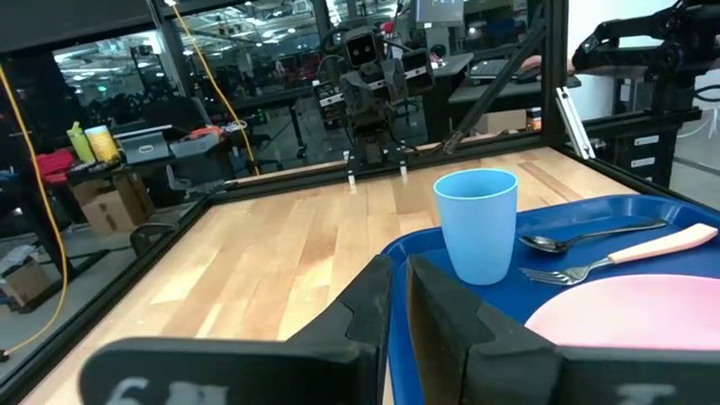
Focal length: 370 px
1. Camera distance of pixel (626,341)?
A. 27.1 centimeters
B. 47.6 centimeters
A.
2. Is pixel (507,226) more in the foreground than pixel (270,145)?
A. Yes
B. No
A.
3. In this image, is pixel (27,96) over 700 centimeters away from the camera?
A. Yes
B. No
B.
4. Which object lies further away from the lens, pixel (520,282) or pixel (371,210)?
A. pixel (520,282)
B. pixel (371,210)
B.
